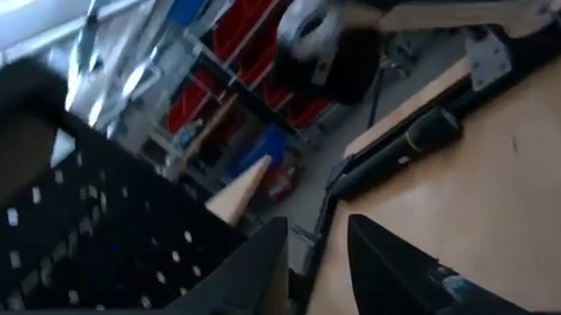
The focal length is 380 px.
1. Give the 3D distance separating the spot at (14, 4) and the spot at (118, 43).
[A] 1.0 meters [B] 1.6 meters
[A]
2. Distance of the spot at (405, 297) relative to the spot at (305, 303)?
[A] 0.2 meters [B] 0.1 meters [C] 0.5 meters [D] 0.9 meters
[C]
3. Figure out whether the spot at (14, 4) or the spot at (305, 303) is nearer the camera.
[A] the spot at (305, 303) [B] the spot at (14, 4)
[A]
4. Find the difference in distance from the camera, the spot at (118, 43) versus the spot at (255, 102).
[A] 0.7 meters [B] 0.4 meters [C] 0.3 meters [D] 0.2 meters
[A]
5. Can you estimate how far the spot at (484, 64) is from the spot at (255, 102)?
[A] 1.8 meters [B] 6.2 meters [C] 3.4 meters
[C]
